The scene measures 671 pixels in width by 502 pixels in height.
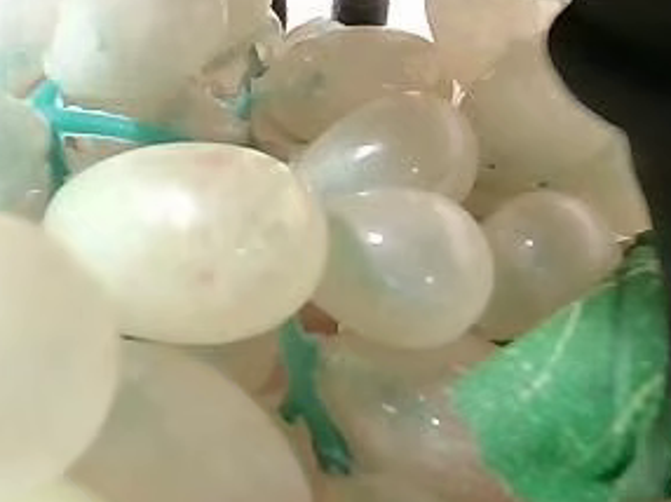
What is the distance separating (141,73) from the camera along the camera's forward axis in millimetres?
100

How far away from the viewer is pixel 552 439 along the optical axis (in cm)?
8.4

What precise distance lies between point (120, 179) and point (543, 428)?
0.182ft

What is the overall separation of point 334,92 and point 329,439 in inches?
2.18

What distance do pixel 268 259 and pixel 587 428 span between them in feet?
0.13

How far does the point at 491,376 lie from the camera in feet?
0.29

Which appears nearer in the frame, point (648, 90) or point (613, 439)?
point (648, 90)

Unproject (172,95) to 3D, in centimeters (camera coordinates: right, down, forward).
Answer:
(-2.4, -2.3, 10.4)

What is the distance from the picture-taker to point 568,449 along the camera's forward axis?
0.273 ft

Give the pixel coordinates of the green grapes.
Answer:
(184, 240)

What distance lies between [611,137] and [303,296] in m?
0.05

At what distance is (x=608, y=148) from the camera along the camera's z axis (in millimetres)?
110

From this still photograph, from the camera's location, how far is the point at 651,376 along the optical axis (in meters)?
0.08

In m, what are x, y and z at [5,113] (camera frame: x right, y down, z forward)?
(-0.045, -0.019, 0.098)

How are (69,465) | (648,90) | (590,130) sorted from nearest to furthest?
(648,90) < (69,465) < (590,130)

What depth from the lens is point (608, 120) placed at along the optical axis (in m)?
0.06

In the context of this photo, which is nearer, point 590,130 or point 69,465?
point 69,465

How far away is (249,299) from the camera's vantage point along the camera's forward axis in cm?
8.4
